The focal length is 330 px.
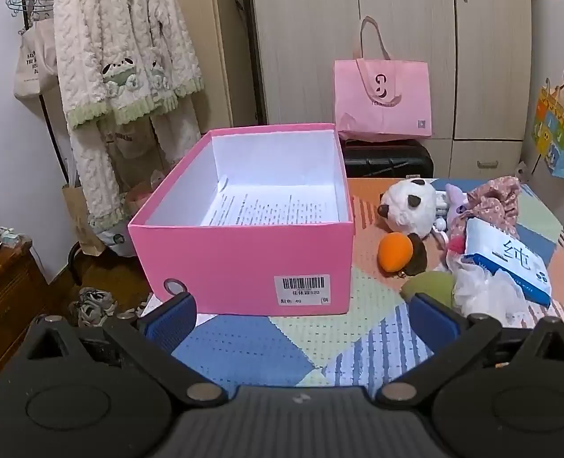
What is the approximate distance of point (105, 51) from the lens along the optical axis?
0.747 meters

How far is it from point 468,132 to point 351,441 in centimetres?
131.6

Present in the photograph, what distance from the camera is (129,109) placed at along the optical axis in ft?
2.819

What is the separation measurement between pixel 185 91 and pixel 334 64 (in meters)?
0.517

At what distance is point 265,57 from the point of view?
40.34 inches

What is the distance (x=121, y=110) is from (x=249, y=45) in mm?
635

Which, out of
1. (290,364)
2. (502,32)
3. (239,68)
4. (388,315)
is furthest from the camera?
(239,68)

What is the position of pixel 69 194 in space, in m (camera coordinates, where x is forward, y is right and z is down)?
(1.221, -0.921, -0.140)

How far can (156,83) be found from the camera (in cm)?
95.6

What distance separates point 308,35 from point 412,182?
0.822m

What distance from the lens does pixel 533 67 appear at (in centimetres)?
89.5

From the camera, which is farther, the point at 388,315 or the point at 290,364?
the point at 388,315

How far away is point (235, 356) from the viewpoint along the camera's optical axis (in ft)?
0.936

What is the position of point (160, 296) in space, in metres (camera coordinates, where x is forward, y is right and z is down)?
(0.328, -0.127, 0.071)

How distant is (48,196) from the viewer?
4.015ft

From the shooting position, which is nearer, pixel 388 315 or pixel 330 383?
pixel 330 383

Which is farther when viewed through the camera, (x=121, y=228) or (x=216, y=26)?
(x=121, y=228)

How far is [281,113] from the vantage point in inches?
44.55

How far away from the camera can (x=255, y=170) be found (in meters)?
0.543

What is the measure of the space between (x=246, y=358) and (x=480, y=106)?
121.4 cm

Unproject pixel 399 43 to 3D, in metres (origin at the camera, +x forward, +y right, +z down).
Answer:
(0.944, 0.389, -0.626)

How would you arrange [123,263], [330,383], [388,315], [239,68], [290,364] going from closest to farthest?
[330,383]
[290,364]
[388,315]
[239,68]
[123,263]

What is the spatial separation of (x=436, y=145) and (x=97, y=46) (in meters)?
1.189
